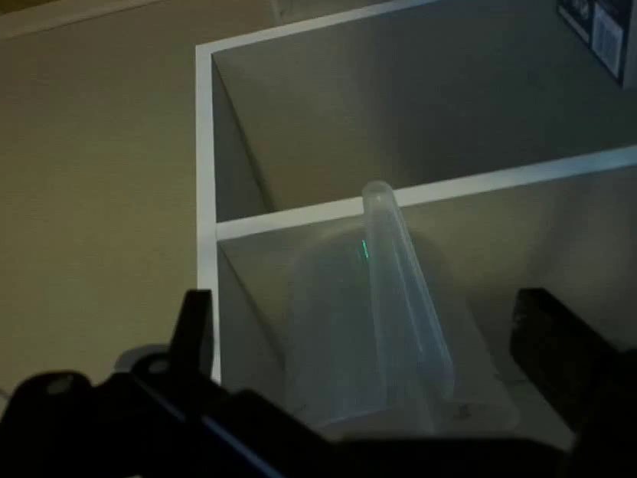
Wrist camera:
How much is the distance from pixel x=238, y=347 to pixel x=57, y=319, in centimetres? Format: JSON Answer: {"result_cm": 57.5}
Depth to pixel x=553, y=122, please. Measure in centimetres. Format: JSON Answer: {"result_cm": 55.7}
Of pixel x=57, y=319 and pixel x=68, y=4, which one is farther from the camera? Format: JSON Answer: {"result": "pixel x=68, y=4"}
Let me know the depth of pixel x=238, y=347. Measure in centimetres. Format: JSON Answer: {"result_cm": 34.6}
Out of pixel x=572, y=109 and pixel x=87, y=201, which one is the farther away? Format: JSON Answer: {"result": "pixel x=87, y=201"}
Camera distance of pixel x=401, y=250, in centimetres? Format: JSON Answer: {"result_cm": 30.5}
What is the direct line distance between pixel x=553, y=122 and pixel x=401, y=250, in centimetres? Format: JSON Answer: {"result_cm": 33.0}
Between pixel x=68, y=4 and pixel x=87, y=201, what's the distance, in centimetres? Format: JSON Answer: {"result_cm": 58.0}
